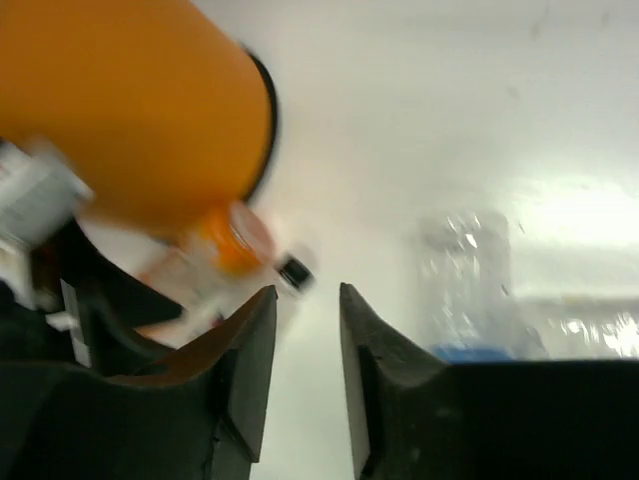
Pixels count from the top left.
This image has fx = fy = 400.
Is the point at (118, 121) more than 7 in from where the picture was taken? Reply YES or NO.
YES.

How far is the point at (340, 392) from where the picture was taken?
About 32.8 cm.

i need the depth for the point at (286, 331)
35.1 cm.

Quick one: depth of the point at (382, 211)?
Looks like 33.5 cm.

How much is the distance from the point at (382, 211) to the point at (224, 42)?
19.4 cm or so.

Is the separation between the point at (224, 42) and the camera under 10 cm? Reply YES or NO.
NO.

